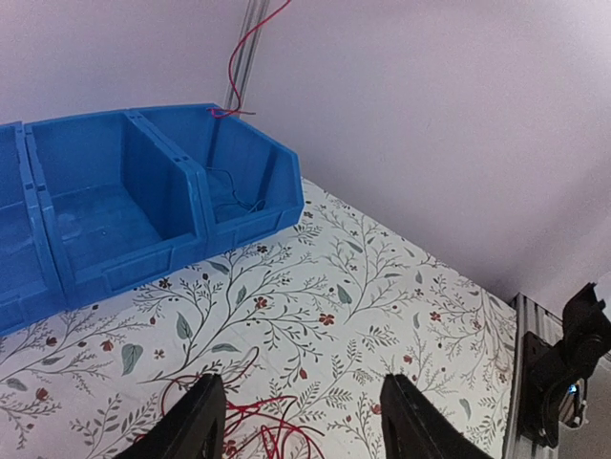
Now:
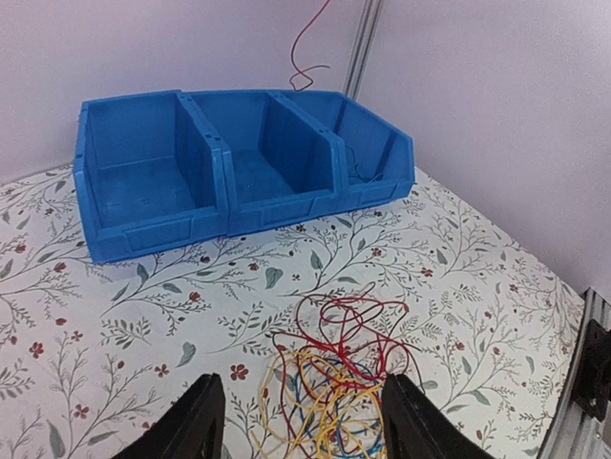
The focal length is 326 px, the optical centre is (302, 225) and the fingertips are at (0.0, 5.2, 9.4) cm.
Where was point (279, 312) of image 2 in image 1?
[141, 406]
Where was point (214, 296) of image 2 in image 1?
[63, 392]
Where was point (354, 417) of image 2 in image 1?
out of view
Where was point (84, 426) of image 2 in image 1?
out of view
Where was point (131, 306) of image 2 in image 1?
out of view
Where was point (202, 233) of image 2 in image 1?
[39, 313]
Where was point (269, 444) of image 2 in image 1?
out of view
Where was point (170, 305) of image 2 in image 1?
[16, 408]
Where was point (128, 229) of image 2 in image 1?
out of view
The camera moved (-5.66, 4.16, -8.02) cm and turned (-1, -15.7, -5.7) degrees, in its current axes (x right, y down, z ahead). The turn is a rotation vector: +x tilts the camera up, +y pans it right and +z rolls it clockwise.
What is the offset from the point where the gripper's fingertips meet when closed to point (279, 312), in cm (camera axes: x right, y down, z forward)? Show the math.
In image 1: (141, 406)
Lens distortion: too large to triangulate
Depth by eye ≈ 32.3 cm
Right of the camera ≈ -2.4 cm
Down from the camera ≈ 8.9 cm
From the fingertips = (right, down, depth) - fingertips = (-2.4, 8.9, 32.3) - (0.0, 5.2, 9.4) = (-2.4, 3.7, 22.9) cm
Between the fingers? no
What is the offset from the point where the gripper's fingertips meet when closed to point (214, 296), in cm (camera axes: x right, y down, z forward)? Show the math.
In image 1: (63, 392)
Lens distortion: too large to triangulate
Depth by eye ≈ 32.1 cm
Right of the camera ≈ -9.1 cm
Down from the camera ≈ 7.4 cm
From the fingertips = (right, down, depth) - fingertips = (-9.1, 7.4, 32.1) - (0.0, 5.2, 9.4) = (-9.1, 2.2, 22.7) cm
Between the fingers? no
